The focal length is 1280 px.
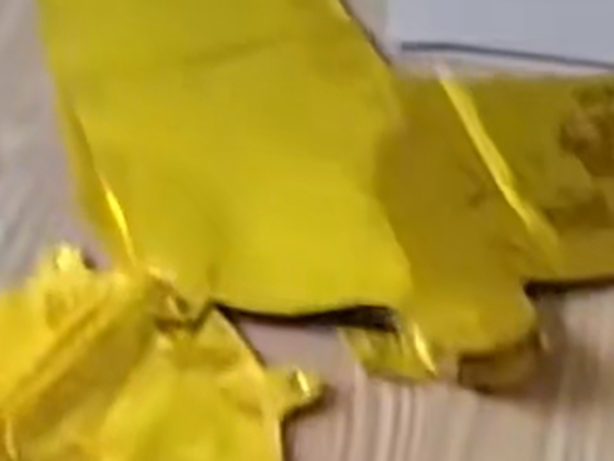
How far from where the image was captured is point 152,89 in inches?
21.69

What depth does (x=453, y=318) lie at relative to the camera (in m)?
0.436

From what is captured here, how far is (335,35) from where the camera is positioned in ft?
1.865

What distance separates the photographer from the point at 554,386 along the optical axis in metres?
0.425

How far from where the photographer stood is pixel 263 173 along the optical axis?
19.83 inches

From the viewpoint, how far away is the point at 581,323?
44.2 cm

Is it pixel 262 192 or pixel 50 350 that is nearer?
pixel 50 350

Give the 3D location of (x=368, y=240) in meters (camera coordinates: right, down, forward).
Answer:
(0.023, 0.004, 0.470)

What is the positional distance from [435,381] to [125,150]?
17.0 cm

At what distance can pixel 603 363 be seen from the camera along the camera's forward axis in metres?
0.431

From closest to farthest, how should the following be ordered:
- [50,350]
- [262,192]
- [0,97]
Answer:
1. [50,350]
2. [262,192]
3. [0,97]

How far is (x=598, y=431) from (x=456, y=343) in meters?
0.055

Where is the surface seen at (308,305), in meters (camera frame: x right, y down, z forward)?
(0.001, 0.026, 0.451)

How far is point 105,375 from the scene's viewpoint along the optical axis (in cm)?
44.0

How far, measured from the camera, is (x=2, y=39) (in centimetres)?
57.7

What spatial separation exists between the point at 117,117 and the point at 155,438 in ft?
0.551

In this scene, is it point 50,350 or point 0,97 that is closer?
point 50,350

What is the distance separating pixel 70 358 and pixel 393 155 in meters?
0.148

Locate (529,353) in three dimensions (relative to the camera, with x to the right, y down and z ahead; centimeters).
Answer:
(7.5, 4.2, 42.7)

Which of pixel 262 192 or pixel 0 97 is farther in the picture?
pixel 0 97

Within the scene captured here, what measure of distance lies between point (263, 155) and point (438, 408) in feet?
0.462

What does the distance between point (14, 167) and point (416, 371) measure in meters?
0.192

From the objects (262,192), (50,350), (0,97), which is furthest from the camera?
(0,97)
